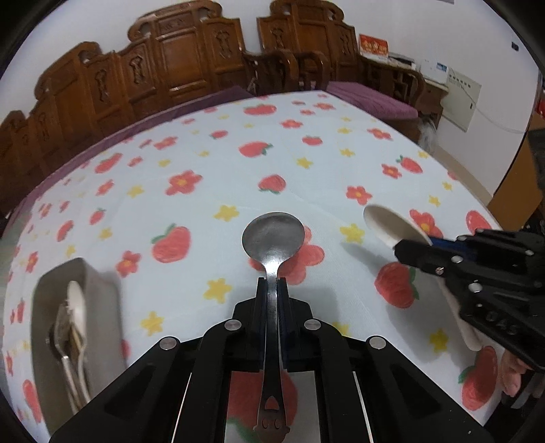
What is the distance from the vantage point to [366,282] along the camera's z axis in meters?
0.179

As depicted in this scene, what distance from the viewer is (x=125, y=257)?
0.669ft

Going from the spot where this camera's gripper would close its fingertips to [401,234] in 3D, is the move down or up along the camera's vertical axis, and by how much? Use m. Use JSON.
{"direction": "up", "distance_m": 0.033}

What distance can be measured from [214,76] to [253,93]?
273 millimetres

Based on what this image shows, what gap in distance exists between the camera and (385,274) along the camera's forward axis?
0.182 metres

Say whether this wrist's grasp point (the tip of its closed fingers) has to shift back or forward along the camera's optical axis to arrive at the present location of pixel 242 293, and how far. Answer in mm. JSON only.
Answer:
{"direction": "forward", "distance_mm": 48}

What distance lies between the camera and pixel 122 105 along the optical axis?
0.751 meters

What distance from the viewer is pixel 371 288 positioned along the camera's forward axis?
17.5 centimetres

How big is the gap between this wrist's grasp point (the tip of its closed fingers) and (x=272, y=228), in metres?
0.047

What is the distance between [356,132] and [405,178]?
5.84 inches

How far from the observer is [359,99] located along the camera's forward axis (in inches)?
29.25

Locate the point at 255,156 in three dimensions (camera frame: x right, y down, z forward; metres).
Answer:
(-0.026, -0.116, 0.307)

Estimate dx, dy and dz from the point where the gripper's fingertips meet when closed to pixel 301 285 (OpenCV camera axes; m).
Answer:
(0.026, 0.013, 0.051)

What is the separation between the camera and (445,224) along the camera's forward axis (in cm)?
21.4

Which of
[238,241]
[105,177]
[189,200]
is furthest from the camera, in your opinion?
[105,177]

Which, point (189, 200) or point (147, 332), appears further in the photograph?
point (189, 200)

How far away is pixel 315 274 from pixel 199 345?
136 mm

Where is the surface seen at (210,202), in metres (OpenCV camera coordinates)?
(-0.076, -0.036, 0.249)

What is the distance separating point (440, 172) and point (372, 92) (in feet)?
3.085

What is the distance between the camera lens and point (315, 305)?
16.9 centimetres

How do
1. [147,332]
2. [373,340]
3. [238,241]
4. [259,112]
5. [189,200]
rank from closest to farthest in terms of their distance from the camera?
[373,340]
[147,332]
[238,241]
[189,200]
[259,112]

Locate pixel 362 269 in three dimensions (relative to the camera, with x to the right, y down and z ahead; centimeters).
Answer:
(8.7, 3.7, 18.7)

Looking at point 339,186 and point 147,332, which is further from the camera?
point 339,186

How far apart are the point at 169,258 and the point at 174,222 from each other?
50 mm

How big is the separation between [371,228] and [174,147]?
14.55 inches

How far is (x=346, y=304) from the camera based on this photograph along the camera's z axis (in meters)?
0.168

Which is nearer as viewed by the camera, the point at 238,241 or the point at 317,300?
the point at 317,300
